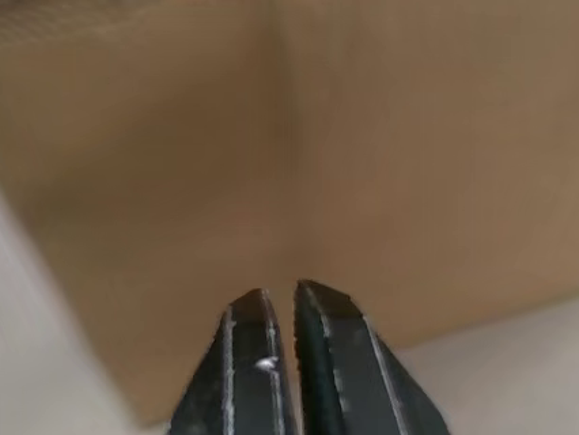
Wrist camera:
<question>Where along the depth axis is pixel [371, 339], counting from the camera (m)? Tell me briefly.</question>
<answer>The estimated depth of pixel [371, 339] from the camera is 0.074 m.</answer>
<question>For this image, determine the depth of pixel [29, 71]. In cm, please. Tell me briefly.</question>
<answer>The distance between the lens and pixel [29, 71] is 8.0 cm.</answer>
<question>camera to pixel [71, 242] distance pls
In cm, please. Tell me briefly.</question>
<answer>The distance from the camera to pixel [71, 242] is 9.9 cm.</answer>
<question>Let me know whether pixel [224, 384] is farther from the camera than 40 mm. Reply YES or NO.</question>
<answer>YES</answer>
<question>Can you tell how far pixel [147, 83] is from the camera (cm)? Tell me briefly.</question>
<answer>Pixel [147, 83] is at a depth of 8.8 cm.</answer>
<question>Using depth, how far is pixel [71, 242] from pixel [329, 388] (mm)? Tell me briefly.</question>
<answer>As the crow flies, pixel [71, 242] to pixel [329, 388] is 60 mm.</answer>
